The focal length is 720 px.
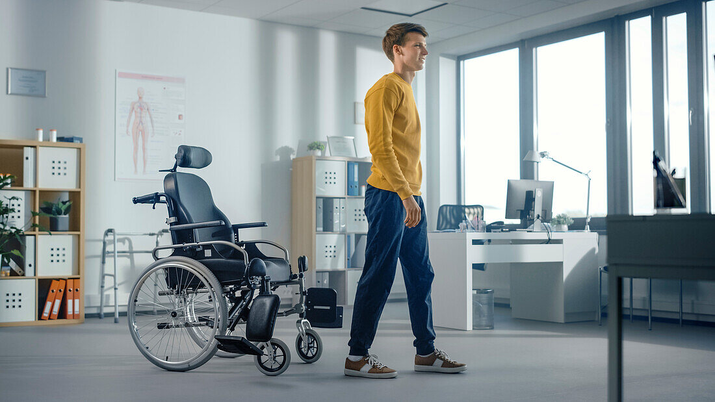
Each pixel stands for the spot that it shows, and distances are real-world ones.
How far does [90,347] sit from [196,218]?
113 cm

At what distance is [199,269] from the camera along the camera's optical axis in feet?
10.0

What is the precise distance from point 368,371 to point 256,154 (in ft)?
12.1

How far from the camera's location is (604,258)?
5504 millimetres

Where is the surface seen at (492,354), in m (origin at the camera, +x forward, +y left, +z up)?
(3.70, -0.70, -0.79)

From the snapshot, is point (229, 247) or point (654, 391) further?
point (229, 247)

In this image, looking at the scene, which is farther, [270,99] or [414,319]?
[270,99]

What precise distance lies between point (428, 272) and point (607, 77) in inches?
143

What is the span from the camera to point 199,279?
10.4 ft

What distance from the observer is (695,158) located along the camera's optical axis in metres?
5.28

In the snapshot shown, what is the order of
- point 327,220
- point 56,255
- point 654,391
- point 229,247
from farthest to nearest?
point 327,220 > point 56,255 > point 229,247 > point 654,391

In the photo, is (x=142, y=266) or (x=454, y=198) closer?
(x=142, y=266)

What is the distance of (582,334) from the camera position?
14.8ft

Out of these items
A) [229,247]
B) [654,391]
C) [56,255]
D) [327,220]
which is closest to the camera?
[654,391]

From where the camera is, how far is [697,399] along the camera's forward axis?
268cm

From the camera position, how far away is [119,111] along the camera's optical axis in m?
5.71

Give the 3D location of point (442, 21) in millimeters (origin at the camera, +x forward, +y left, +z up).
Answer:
(6609, -783, 1655)

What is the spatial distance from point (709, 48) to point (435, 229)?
9.40 ft

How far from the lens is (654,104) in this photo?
5.54 meters

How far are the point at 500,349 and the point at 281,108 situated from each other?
11.2 ft

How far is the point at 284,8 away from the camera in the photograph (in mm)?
6086

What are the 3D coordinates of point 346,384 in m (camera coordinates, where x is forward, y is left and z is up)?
(2.88, 0.04, -0.74)

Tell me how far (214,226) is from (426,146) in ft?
13.8
